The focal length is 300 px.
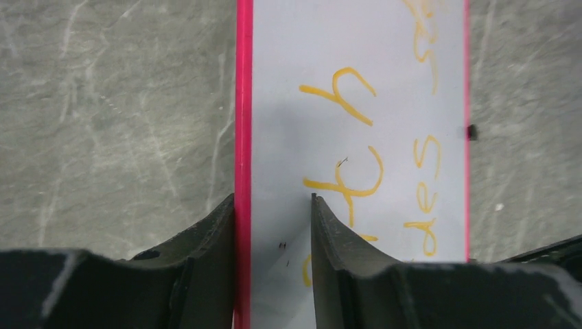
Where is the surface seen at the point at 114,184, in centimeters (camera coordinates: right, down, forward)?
(-15.8, 1.7, 26.5)

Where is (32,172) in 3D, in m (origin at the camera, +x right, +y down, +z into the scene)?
(-0.218, 0.005, 0.248)

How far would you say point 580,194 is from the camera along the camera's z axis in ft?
1.375

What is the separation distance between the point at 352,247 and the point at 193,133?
0.229 metres

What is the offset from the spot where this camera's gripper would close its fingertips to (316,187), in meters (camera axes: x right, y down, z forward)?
(0.019, -0.007, 0.002)

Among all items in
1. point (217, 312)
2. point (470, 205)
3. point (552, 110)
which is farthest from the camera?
point (552, 110)

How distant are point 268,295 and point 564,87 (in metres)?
0.495

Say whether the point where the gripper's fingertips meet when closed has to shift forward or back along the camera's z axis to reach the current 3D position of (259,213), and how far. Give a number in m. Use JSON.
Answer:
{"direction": "back", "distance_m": 0.020}

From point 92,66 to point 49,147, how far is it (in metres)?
0.079

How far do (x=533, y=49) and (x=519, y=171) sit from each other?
16.0 cm

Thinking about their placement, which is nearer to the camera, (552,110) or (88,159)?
(88,159)

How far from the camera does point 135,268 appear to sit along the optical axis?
0.044 meters

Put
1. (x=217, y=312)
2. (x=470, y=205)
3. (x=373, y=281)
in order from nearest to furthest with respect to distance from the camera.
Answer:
(x=373, y=281), (x=217, y=312), (x=470, y=205)

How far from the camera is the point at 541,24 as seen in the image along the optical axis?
1.256ft

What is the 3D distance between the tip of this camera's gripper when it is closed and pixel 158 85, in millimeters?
189

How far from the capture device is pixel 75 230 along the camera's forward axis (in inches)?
10.20

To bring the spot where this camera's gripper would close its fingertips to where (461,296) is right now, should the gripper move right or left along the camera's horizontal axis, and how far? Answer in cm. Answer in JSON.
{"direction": "right", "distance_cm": 2.5}

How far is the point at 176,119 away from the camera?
0.903 feet

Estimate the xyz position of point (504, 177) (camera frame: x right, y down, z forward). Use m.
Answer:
(0.279, 0.015, 0.382)

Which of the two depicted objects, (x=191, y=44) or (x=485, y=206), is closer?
(x=191, y=44)

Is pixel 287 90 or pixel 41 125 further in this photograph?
pixel 41 125

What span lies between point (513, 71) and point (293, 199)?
394 millimetres

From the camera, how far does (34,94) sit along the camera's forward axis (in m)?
0.245

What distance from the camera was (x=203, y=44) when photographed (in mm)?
277

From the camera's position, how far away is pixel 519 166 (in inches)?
15.23

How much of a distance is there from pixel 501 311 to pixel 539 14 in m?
0.508

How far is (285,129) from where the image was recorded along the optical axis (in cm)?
13.8
